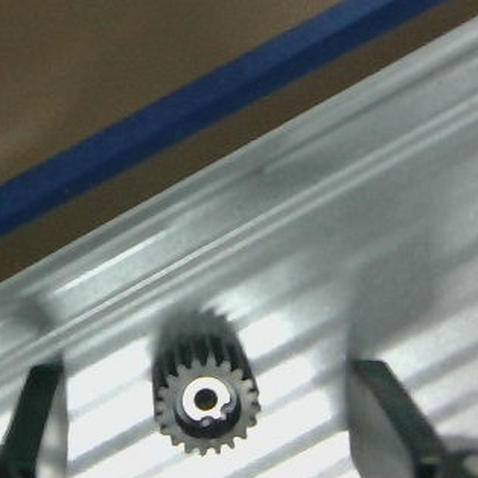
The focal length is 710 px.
[request] Not the length, the width: how wide is the bearing gear at pixel column 206, row 393? Roughly is fine. Don't use digits.
[reply] Two centimetres.
